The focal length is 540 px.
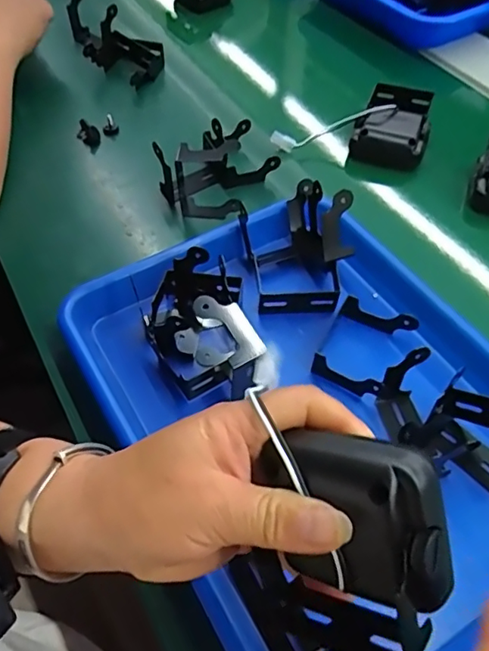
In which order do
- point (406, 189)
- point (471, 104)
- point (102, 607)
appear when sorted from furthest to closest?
point (471, 104), point (406, 189), point (102, 607)

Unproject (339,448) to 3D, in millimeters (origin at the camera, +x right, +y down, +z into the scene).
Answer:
(37, 48, 213)

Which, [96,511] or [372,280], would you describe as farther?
[372,280]

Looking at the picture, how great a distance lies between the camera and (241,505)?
20.5cm

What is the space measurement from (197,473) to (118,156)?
0.422 m

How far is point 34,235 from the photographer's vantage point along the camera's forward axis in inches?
18.53

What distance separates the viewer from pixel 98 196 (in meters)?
0.506

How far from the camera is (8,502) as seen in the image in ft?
0.767

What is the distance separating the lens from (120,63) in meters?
0.640

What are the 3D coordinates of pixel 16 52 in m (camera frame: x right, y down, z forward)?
(-0.226, -0.271, 0.524)

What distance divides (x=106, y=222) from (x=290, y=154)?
201mm

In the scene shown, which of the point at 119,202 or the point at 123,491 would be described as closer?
the point at 123,491

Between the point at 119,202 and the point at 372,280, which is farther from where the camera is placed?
the point at 119,202

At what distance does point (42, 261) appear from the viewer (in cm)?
45.8

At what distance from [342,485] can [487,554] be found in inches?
6.90

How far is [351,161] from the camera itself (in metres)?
0.568

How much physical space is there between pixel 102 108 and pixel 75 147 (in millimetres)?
77

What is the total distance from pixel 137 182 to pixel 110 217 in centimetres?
5.0

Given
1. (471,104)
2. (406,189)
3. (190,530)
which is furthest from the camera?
(471,104)

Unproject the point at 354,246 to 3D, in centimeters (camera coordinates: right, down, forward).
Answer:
(8.4, -6.1, 41.9)

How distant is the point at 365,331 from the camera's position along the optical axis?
0.410 metres

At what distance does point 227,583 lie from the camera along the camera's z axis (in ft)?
1.011

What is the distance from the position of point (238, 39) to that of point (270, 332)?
3.475 feet
